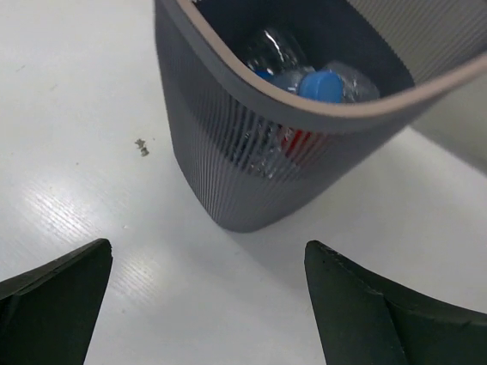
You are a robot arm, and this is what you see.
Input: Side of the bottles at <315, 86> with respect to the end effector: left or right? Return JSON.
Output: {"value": "right"}
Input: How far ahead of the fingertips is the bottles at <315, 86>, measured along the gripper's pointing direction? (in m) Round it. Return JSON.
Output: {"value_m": 0.16}
